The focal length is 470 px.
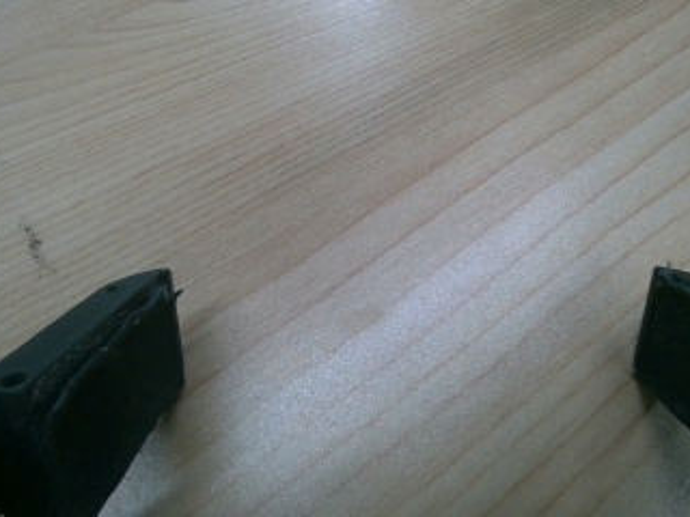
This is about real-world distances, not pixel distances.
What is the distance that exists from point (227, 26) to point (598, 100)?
11.0cm

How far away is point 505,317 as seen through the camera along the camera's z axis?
10.0cm

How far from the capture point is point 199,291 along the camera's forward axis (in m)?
0.104

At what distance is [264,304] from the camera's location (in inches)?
4.03

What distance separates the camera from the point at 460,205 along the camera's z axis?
0.112 m

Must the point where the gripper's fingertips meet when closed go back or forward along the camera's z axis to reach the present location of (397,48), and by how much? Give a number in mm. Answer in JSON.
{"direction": "forward", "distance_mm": 24}

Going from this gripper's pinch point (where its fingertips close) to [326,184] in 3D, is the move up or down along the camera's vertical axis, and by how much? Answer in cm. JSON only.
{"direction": "up", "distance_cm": 2.5}

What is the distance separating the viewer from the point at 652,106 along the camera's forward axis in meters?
0.125

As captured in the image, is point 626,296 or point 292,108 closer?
point 626,296

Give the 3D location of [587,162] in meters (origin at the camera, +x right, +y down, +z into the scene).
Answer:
(0.062, -0.025, 0.117)

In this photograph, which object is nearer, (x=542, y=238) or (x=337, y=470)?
(x=337, y=470)

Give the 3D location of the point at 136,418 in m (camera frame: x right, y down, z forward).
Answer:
(-0.031, 0.024, 0.071)

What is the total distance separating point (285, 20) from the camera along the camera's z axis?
0.466 ft

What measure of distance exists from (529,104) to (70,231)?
12.2 centimetres

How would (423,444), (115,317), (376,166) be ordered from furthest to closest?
(376,166)
(423,444)
(115,317)

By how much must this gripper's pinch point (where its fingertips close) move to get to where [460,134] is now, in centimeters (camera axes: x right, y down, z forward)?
(1.7, -3.9, 0.9)

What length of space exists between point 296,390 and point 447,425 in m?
0.031

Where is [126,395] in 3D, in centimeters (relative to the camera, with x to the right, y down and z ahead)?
(-3.2, 2.0, 6.8)

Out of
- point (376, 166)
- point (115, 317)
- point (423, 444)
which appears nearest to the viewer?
point (115, 317)

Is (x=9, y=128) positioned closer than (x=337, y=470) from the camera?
No

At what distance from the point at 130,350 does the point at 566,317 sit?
0.085 metres

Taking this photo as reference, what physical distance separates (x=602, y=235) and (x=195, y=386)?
0.319 feet

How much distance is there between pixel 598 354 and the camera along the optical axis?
9.6 cm

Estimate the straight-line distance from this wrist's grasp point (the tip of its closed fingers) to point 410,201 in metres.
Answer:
0.021

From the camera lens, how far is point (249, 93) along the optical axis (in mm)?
129

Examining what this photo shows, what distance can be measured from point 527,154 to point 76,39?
0.134 metres

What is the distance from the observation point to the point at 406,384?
0.094 m
